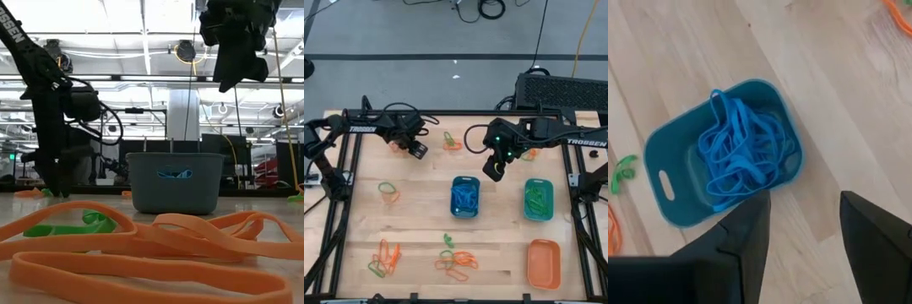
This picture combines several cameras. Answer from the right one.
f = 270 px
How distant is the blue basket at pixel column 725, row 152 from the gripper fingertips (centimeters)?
It measures 19.6 centimetres.

